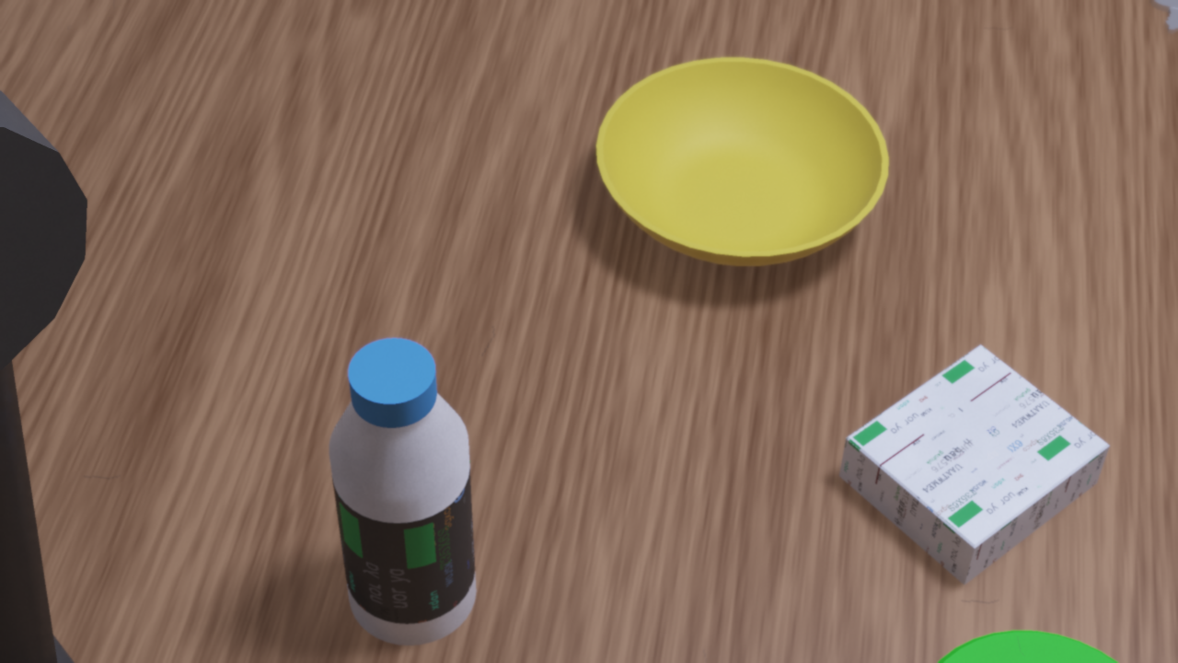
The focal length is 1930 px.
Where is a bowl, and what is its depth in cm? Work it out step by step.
Location: (742, 160)
Edge pixels: (597, 161), (887, 161)
Span in pixels = 887 − 597 = 290 px
Actual span ≈ 13.3 cm
Distance from the camera = focal length × actual span ÷ span in pixels = 1930 × 13.3 ÷ 290 = 88.5 cm
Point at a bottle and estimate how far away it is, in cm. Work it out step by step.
Location: (403, 497)
Edge pixels: (334, 496), (470, 487)
Span in pixels = √((470 − 334)² + (496 − 487)²) = 136 px
Actual span ≈ 4.9 cm
Distance from the camera = focal length × actual span ÷ span in pixels = 1930 × 4.9 ÷ 136 = 69.5 cm
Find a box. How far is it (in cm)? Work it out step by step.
Location: (972, 462)
Edge pixels: (903, 398), (1045, 522)
Span in pixels = √((1045 − 903)² + (522 − 398)²) = 189 px
Actual span ≈ 7.6 cm
Distance from the camera = focal length × actual span ÷ span in pixels = 1930 × 7.6 ÷ 189 = 77.6 cm
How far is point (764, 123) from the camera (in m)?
0.934
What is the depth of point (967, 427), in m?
0.789
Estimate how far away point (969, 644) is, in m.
0.616
